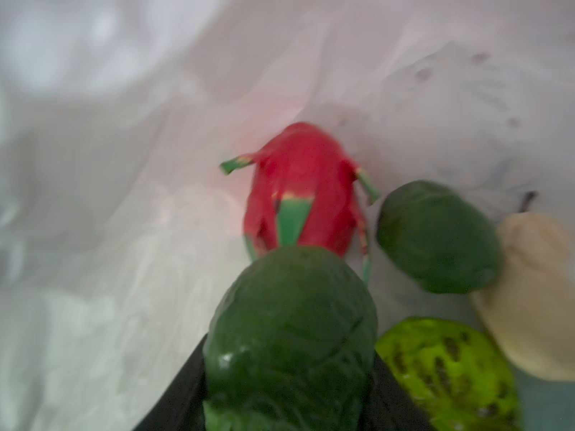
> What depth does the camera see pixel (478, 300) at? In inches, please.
Around 6.0 inches.
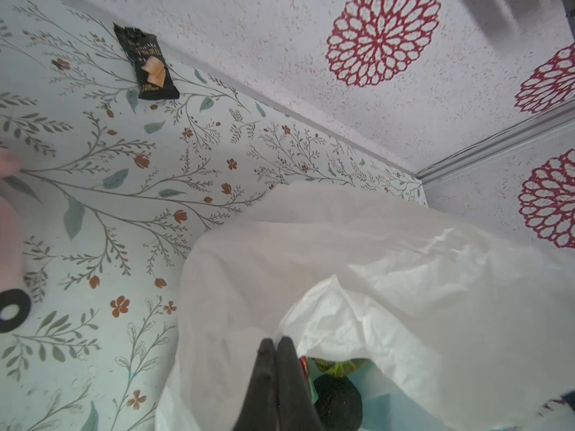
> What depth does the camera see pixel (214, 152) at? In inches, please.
Around 12.8 inches.
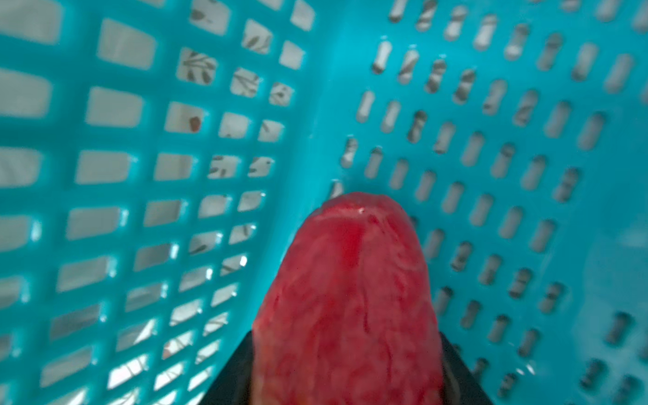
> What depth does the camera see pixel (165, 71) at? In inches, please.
Around 2.7 inches.
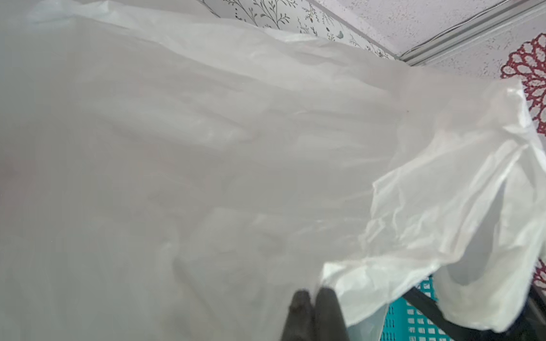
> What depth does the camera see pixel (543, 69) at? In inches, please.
Around 22.8 inches.
